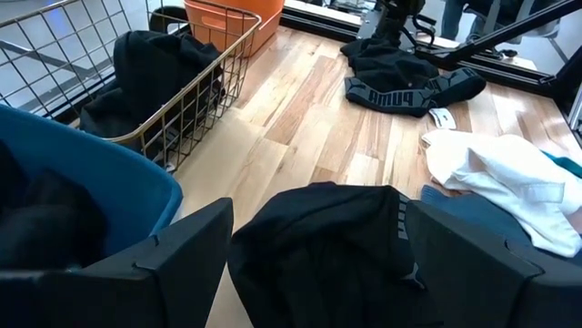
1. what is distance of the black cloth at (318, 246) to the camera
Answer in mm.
About 232 mm.
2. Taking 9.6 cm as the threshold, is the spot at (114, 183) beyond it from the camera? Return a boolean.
True
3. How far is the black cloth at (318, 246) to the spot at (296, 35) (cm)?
About 56.1 cm.
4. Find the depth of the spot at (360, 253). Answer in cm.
About 24.7 cm.
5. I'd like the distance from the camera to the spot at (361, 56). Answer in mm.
About 570 mm.
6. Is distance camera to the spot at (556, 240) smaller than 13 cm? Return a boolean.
False
